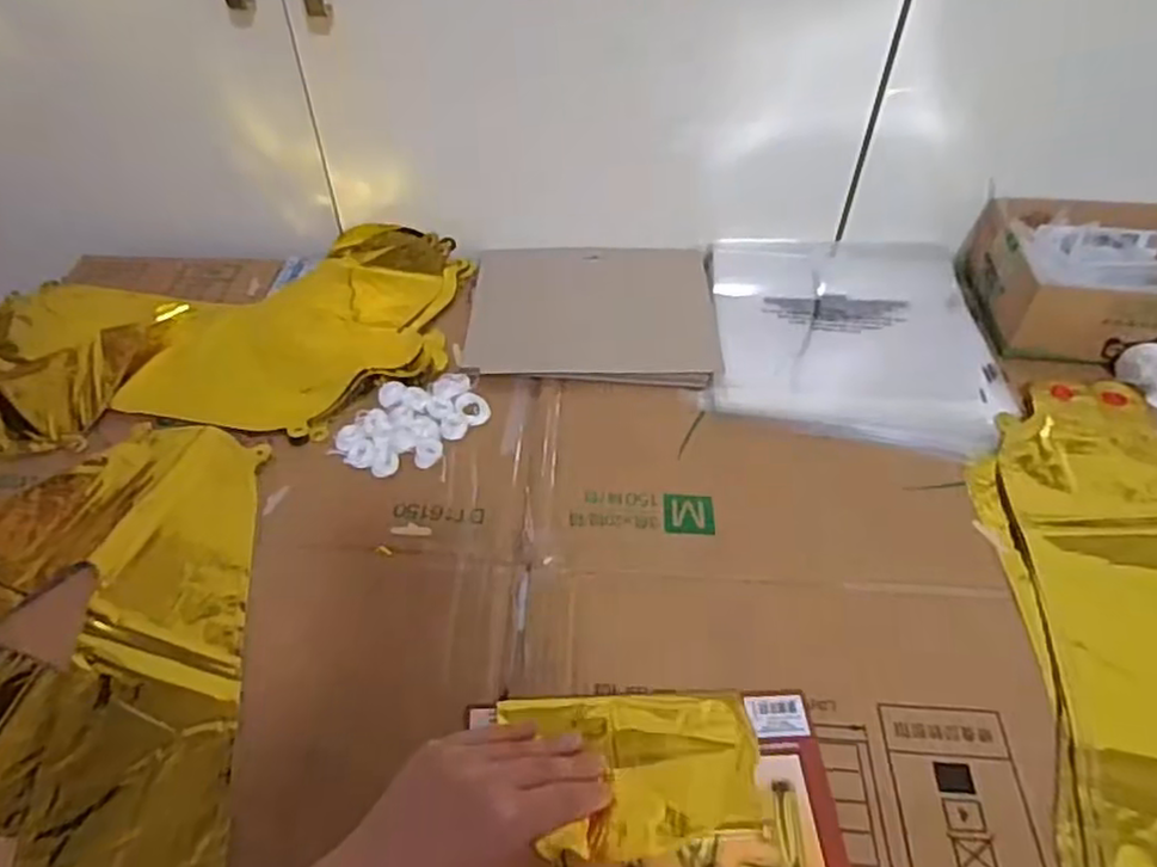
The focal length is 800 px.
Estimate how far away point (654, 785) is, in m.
0.407
